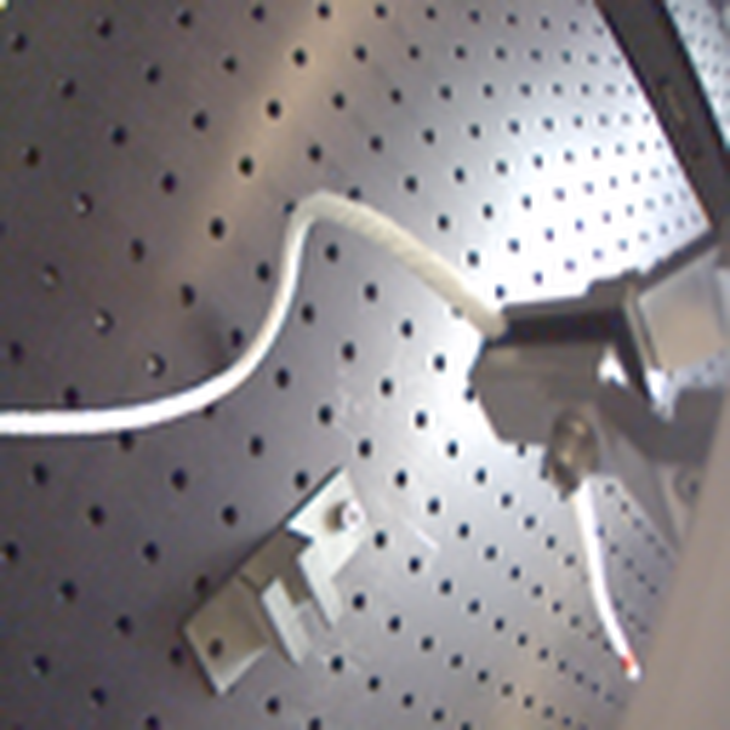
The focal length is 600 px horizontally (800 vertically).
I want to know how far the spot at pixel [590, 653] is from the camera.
About 39.5 centimetres.
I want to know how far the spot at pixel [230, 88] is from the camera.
About 24.2 centimetres.
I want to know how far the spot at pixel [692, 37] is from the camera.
About 50.8 centimetres.
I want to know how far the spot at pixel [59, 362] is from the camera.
About 20.2 centimetres.
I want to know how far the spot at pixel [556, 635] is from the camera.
About 37.0 centimetres.
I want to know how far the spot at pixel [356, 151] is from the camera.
About 27.9 centimetres.
